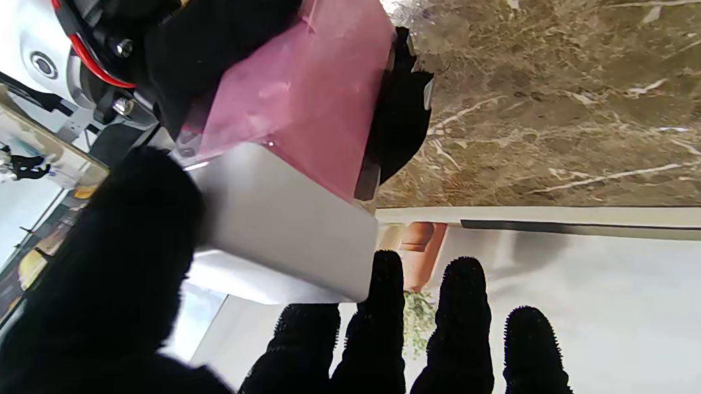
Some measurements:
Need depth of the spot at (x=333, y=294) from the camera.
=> 0.110 metres
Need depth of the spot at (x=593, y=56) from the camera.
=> 0.332 metres
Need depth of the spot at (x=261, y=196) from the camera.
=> 0.098 metres
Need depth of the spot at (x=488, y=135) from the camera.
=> 0.467 metres
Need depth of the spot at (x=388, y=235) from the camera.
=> 0.839 metres
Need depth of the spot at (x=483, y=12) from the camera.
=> 0.336 metres
